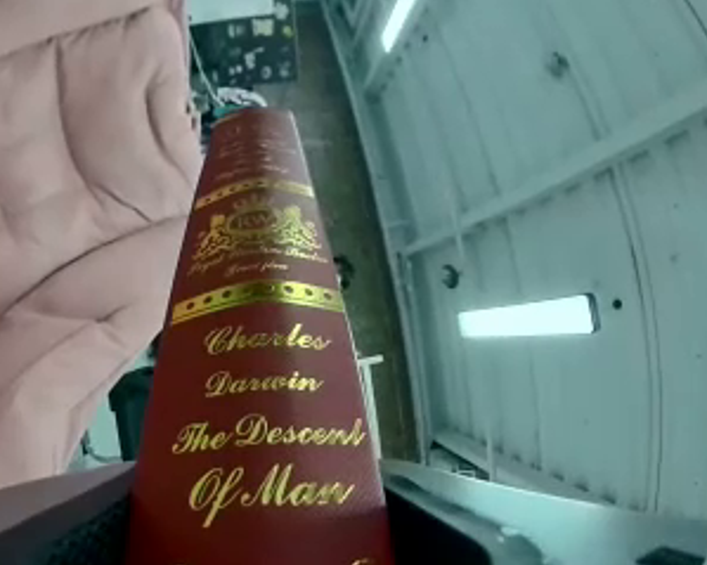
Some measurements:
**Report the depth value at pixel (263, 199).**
0.12 metres

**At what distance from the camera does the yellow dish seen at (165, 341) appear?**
yellow dish not found

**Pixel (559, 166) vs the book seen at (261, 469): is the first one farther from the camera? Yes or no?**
yes

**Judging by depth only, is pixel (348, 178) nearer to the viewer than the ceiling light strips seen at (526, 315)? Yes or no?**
no

